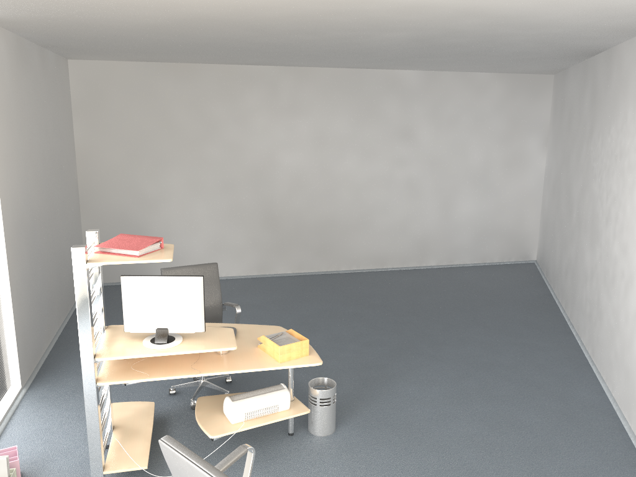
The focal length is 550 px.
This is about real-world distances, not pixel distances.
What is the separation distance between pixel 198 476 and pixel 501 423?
2.95m

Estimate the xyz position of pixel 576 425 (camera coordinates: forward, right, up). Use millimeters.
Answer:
(4236, 1985, -1440)

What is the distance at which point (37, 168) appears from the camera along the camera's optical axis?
17.7ft

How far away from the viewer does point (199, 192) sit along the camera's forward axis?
25.2 feet

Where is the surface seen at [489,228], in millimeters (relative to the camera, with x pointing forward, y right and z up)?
(8825, 2741, 164)

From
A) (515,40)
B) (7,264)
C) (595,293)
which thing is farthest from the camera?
(595,293)

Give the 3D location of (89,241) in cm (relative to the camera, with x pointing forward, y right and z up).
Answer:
(356, -148, -2)

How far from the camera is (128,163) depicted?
24.2 feet

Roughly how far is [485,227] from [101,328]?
21.7 feet

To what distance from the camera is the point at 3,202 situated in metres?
4.37

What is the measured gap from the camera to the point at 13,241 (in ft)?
15.0

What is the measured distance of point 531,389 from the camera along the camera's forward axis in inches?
189

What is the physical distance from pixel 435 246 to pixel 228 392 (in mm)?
5012

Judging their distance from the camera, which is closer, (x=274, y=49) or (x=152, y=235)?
(x=274, y=49)

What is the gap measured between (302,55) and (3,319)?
4056mm

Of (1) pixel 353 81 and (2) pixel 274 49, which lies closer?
(2) pixel 274 49

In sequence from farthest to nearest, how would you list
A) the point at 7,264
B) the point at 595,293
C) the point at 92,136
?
1. the point at 92,136
2. the point at 595,293
3. the point at 7,264

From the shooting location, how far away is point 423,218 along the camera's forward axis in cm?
853

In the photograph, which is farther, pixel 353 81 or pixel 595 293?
pixel 353 81

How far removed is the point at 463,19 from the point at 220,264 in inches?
200

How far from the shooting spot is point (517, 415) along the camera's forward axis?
438 cm

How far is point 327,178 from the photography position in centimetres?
805

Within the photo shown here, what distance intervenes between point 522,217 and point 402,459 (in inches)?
240
